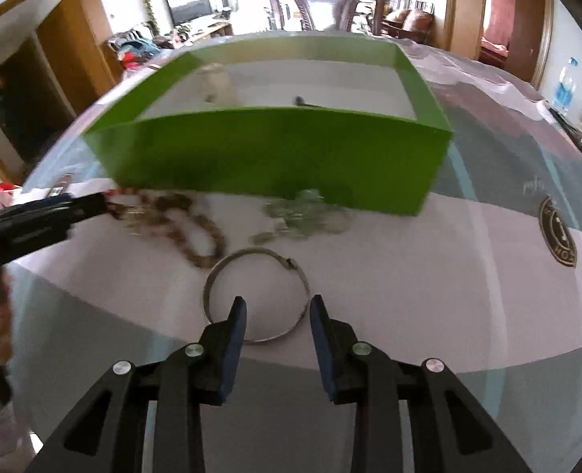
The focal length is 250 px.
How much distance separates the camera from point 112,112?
0.170m

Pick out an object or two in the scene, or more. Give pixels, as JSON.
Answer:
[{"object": "silver bangle", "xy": [256, 297]}]

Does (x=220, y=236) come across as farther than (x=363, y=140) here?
Yes

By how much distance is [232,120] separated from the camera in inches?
4.82

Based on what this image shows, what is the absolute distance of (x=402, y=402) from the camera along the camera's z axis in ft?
0.320

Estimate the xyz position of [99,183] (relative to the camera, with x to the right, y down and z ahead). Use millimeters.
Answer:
(-216, -62, 216)

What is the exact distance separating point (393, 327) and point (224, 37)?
0.816 m

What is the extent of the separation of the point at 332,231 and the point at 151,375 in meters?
0.129

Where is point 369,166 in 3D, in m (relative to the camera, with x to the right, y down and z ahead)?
(0.044, -0.040, 0.131)

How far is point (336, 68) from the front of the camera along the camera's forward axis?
9.66 inches

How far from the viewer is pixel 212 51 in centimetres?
24.5

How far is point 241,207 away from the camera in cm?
17.5

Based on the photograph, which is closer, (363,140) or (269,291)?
(363,140)

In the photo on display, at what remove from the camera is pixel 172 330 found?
129 millimetres

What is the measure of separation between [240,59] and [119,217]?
240 mm

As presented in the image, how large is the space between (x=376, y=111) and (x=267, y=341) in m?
0.242

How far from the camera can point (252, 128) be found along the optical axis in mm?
125
